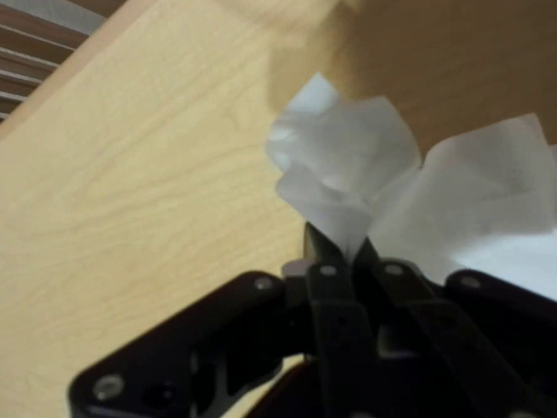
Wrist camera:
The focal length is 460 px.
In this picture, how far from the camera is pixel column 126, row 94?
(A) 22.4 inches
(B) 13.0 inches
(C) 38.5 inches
B
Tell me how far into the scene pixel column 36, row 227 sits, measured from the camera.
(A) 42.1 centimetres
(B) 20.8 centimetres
A
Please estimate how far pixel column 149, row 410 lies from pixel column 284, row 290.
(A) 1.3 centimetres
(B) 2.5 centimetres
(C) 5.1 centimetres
C
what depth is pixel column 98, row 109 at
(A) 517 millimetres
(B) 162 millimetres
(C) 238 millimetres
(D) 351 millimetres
D
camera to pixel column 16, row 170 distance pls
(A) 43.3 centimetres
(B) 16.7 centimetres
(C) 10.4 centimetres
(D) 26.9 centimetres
A
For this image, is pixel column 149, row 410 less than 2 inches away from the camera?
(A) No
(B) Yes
A
